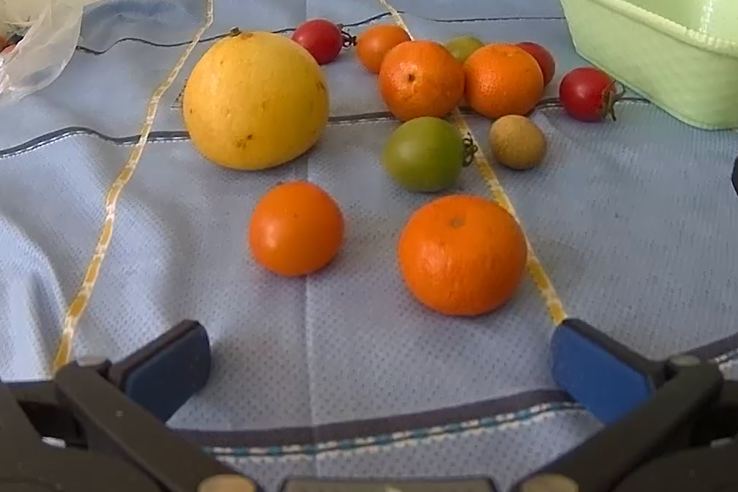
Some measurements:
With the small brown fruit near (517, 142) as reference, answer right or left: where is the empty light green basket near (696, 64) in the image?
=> Right
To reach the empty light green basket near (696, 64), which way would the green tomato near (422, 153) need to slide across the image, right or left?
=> Right
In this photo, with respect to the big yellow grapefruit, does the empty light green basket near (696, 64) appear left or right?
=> Right
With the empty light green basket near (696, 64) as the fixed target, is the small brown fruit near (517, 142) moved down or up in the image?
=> Up
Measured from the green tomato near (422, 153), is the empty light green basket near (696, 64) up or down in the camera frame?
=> Up
